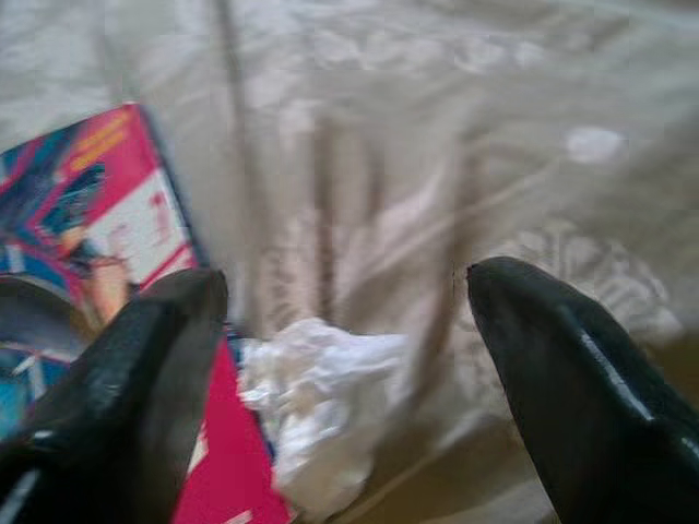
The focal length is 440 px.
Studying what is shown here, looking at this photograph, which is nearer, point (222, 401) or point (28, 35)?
point (222, 401)

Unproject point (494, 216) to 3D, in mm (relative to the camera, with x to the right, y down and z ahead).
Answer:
(59, -18, 179)

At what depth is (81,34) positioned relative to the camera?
0.861ft

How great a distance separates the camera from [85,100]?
0.239 m

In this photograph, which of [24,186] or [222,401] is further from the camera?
[24,186]

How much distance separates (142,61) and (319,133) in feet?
0.397

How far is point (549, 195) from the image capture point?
18.0cm

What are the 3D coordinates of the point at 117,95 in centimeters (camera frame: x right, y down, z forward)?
(-12.5, -8.9, 23.7)

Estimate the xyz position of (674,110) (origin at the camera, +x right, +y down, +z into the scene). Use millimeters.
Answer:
(141, -65, 189)

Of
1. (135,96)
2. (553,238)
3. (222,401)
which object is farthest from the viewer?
(135,96)

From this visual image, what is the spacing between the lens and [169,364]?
2.57 inches

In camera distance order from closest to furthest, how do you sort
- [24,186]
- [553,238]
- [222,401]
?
1. [222,401]
2. [553,238]
3. [24,186]

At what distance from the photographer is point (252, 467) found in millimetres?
139

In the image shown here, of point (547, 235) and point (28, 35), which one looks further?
point (28, 35)

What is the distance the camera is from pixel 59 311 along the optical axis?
173mm

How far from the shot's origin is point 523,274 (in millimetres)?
83

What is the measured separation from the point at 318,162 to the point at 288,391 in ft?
0.334

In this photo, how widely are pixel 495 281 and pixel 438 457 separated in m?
0.090

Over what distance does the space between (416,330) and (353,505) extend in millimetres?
62

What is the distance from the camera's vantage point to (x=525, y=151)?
0.190 m

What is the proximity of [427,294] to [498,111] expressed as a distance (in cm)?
9.7

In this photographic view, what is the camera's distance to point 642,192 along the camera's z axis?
0.177 metres

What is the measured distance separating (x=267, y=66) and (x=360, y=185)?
95 millimetres
